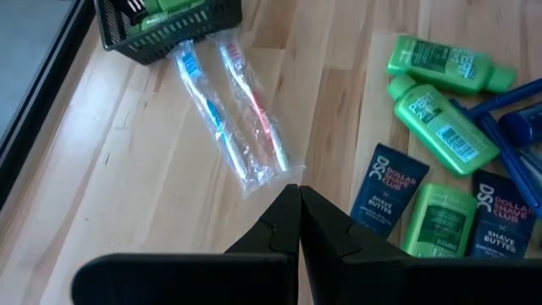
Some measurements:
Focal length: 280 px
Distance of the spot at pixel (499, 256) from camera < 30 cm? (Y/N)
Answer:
Y
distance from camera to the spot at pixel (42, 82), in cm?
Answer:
32.5
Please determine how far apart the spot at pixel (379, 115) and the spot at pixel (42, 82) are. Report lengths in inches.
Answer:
15.2
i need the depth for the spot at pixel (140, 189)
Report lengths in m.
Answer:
0.275
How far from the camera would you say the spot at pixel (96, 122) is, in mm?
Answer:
313
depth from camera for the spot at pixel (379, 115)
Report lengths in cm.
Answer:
25.5
